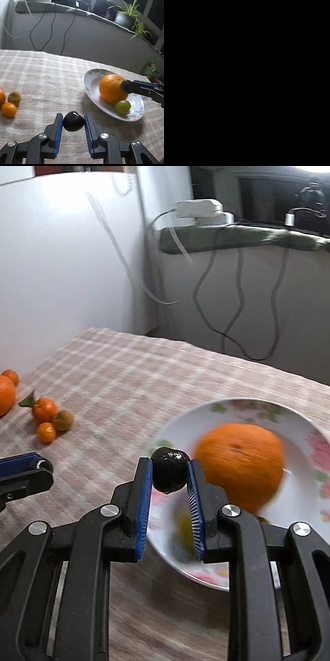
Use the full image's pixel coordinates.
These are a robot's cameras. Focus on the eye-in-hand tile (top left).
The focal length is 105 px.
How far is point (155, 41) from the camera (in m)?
1.48
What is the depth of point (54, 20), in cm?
48.0
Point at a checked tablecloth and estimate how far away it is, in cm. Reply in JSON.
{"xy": [35, 71], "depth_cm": 25.9}
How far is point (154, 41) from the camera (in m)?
1.47
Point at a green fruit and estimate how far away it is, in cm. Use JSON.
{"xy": [123, 107], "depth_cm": 18.7}
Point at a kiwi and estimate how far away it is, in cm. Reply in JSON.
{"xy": [14, 98], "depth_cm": 16.2}
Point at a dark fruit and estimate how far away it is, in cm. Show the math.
Pixel: (73, 121)
Edges: (65, 115), (80, 129)
Size in pixels = √((80 − 65)² + (129 − 115)²) = 21 px
True size ≈ 2.3 cm
Depth = focal length × true size / size in pixels = 105 × 2.3 / 21 = 11.5 cm
